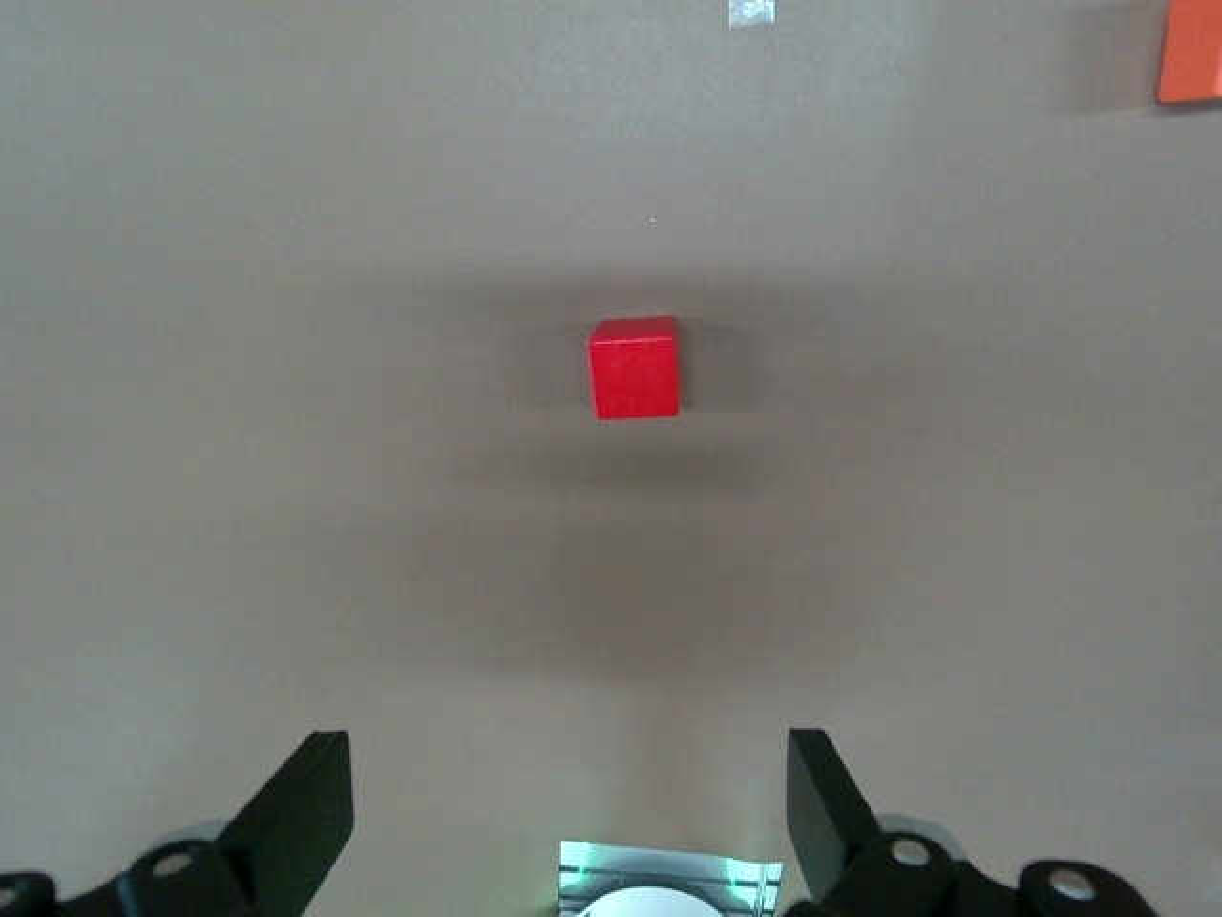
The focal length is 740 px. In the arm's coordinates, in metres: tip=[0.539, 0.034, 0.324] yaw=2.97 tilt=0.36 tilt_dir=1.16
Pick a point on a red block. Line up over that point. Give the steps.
Red block: at (632, 369)
Going straight down, the gripper lands at: (639, 365)
Offset right in the image ≈ -0.005 m
Offset up in the image ≈ -0.003 m
Image right, in the arm's axes = (cos(yaw), sin(yaw)) = (cos(2.97), sin(2.97)) = (-0.985, 0.171)
Image up, in the arm's axes = (-sin(yaw), cos(yaw)) = (-0.171, -0.985)
Move = offset right × image right + offset up × image up = -0.005 × (-0.985, 0.171) + (-0.003) × (-0.171, -0.985) = (0.005, 0.002) m
Target = tip + move = (0.539, 0.034) + (0.005, 0.002) = (0.544, 0.036) m
Distance to move = √(0.005² + 0.002²) = 0.005 m
Lined up to begin with (within 0.02 m)? 0.005 < 0.02, so yes
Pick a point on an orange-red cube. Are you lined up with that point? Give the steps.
Orange-red cube: at (1192, 50)
Going straight down, the gripper lands at: (639, 365)
Offset right in the image ≈ 0.274 m
Offset up in the image ≈ 0.153 m
Image right, in the arm's axes = (cos(yaw), sin(yaw)) = (cos(2.97), sin(2.97)) = (-0.985, 0.171)
Image up, in the arm's axes = (-sin(yaw), cos(yaw)) = (-0.171, -0.985)
Move = offset right × image right + offset up × image up = 0.274 × (-0.985, 0.171) + 0.153 × (-0.171, -0.985) = (-0.296, -0.104) m
Target = tip + move = (0.539, 0.034) + (-0.296, -0.104) = (0.243, -0.070) m
Distance to move = √((-0.296)² + (-0.104)²) = 0.314 m
Lined up (within 0.02 m)? 0.314 ≥ 0.02, so no
